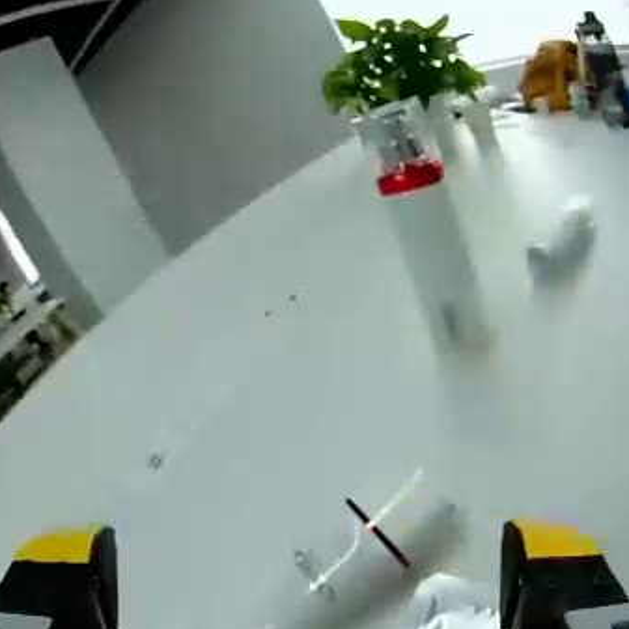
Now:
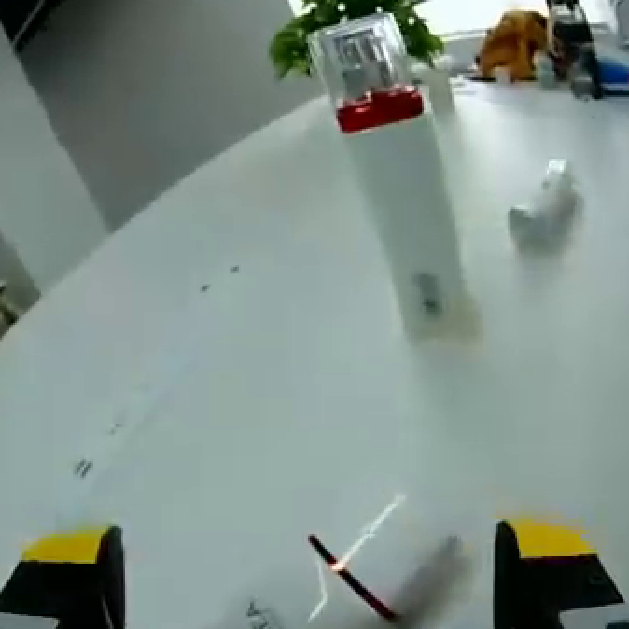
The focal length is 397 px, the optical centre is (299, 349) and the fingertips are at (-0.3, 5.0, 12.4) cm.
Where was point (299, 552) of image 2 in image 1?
[335, 517]
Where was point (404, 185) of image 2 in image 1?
[430, 234]
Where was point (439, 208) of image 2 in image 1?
[458, 252]
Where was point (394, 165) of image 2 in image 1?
[421, 221]
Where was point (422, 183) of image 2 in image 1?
[444, 231]
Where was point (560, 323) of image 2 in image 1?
[569, 344]
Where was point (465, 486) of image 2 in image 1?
[473, 480]
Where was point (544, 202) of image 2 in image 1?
[560, 240]
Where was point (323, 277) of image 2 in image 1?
[367, 307]
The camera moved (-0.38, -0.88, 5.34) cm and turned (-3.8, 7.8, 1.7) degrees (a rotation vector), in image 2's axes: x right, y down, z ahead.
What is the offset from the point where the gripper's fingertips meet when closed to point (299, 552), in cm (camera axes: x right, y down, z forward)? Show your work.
In image 1: (335, 517)
Lens distortion: too large to triangulate
Depth ≈ 15.1 cm
Right of the camera ≈ 0.0 cm
Down from the camera ≈ 8.5 cm
Offset = (right, down, depth) − fingertips = (0.0, 8.5, 15.1) − (-0.3, 5.0, 12.4) = (0.3, 3.5, 2.7) cm
Between the fingers? no
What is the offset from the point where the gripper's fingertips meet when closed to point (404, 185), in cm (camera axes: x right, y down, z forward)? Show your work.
In image 1: (430, 234)
Lens distortion: noticeable, but triangulation still works here
Corrected for the turn = (430, 234) rotated by (3.8, -7.8, -1.7) degrees = (371, 206)
Disparity in x = 371 − 404 = -33 px
Pixels from centre = 371 − 299 = 72 px
Depth = (focal length × move right − pixels from centre × move ahead) ÷ disparity = (397 × (-0.38) − 72 × 5.34) ÷ (-33) = (-150.86 − 384.48) ÷ (-33) = -535.34 ÷ (-33) = 16.2 cm
Right of the camera ≈ 4.7 cm
Down from the camera ≈ -7.3 cm
Offset = (right, down, depth) − fingertips = (4.7, -7.3, 16.2) − (-0.3, 5.0, 12.4) = (5.0, -12.3, 3.8) cm
Between the fingers? no
